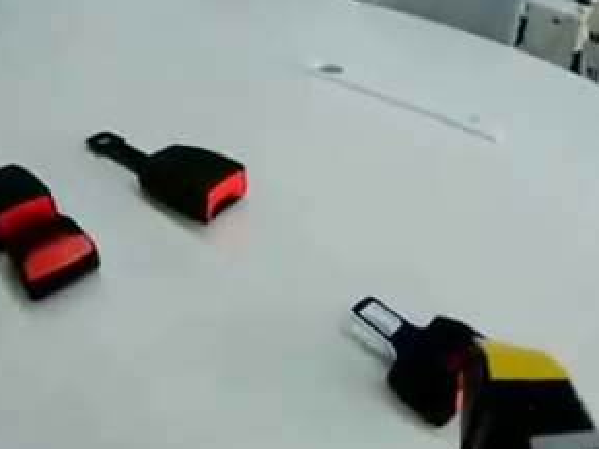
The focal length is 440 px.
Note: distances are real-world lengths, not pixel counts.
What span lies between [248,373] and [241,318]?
37 mm

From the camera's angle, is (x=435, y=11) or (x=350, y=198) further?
(x=435, y=11)

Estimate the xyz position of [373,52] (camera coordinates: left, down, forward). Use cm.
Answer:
(-13.4, -27.9, 68.1)

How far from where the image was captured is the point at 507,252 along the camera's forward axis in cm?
32.9

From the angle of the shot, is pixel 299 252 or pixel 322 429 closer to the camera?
pixel 322 429

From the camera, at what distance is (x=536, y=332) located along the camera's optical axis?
10.48 inches

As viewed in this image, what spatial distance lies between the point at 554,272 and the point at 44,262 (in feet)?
1.214

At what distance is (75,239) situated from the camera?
22.8 cm

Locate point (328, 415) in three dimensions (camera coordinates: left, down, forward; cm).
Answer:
(-1.9, 9.7, 20.7)

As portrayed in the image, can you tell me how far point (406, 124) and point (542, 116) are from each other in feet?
0.956

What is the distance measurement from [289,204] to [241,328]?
12.2cm

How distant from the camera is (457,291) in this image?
28.8 cm

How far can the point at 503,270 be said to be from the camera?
311 millimetres

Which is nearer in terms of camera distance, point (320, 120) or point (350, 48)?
point (320, 120)

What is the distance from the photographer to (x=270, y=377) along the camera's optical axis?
0.219 m

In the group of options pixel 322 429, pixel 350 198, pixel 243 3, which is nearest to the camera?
pixel 322 429

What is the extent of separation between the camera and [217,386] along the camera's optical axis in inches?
8.21

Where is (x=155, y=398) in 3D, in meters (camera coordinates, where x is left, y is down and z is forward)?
(0.066, 0.089, 0.196)

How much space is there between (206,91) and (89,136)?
6.46 inches

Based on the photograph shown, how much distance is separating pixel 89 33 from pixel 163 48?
0.504 ft

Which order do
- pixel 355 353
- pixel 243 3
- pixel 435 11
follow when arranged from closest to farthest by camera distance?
1. pixel 355 353
2. pixel 243 3
3. pixel 435 11

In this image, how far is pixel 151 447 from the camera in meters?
0.175

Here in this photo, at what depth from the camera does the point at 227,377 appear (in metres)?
0.214
